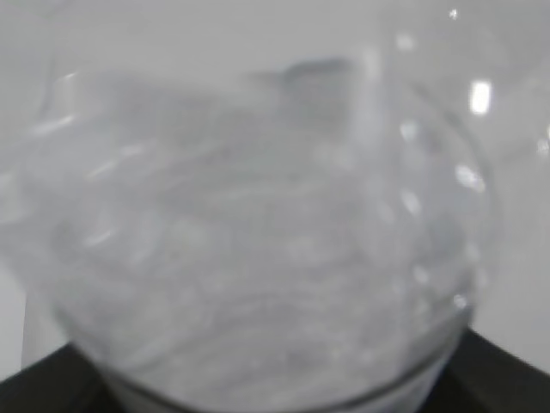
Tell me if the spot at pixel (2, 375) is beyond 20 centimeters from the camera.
Yes.
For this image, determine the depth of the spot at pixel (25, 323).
40.8 centimeters.
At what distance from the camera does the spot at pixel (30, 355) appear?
39.9 centimeters.
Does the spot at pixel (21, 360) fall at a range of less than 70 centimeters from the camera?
Yes.
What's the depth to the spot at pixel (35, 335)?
40.8 centimeters.
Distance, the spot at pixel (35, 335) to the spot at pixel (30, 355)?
1.8 centimeters.
